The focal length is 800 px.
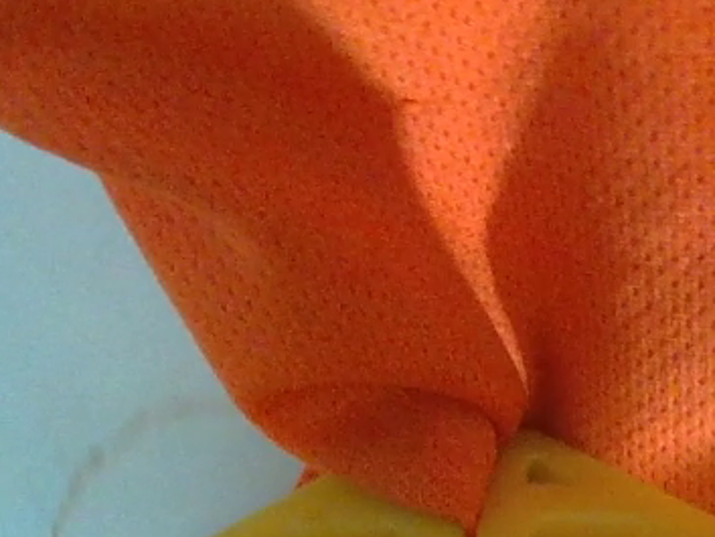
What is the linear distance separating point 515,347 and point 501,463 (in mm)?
12

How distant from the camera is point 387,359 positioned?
0.08m

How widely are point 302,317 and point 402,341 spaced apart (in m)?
0.01

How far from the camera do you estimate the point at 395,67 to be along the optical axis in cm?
7.8

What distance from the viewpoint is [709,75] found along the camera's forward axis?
0.234 ft

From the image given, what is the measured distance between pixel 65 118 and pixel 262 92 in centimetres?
1.8

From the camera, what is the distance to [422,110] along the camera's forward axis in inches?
3.12

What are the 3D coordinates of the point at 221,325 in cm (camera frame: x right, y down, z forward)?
(-1.3, 0.5, 8.3)

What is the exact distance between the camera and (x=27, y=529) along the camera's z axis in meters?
0.11

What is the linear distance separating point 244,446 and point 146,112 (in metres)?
0.04

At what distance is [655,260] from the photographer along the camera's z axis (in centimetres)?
7.8

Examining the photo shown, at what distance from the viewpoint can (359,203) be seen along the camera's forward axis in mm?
80

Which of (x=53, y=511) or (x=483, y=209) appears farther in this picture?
(x=53, y=511)

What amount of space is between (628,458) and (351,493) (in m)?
0.03

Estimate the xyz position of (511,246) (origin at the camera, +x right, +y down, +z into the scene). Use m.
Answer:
(0.016, -0.002, 0.084)

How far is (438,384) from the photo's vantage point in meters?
0.08

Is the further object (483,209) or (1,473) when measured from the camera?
(1,473)

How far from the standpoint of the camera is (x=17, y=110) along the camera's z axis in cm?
7.9

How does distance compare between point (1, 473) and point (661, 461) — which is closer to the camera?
point (661, 461)

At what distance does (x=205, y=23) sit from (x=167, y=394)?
0.04 metres

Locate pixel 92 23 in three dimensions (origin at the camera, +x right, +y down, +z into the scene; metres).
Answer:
(-0.025, -0.023, 0.076)
